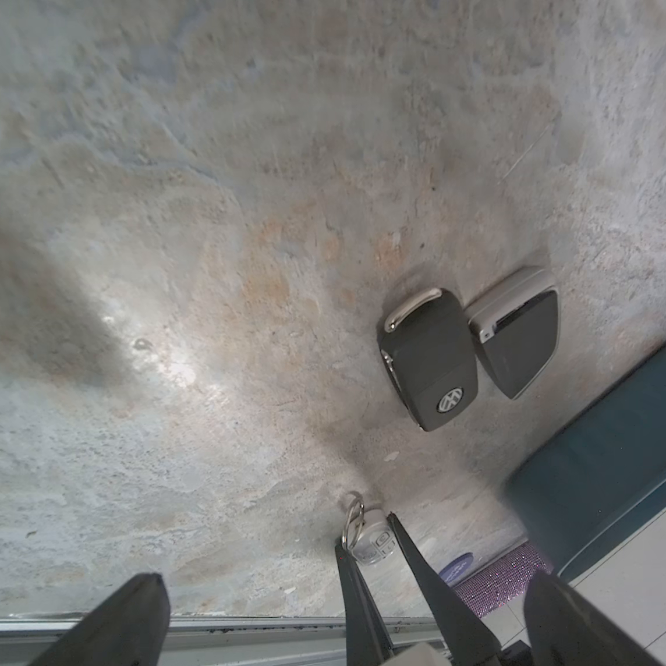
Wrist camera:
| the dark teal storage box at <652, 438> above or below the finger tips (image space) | above |
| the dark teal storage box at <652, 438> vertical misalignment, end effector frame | 0.072 m down |
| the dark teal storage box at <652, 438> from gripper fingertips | 0.268 m |
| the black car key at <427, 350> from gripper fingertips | 0.075 m |
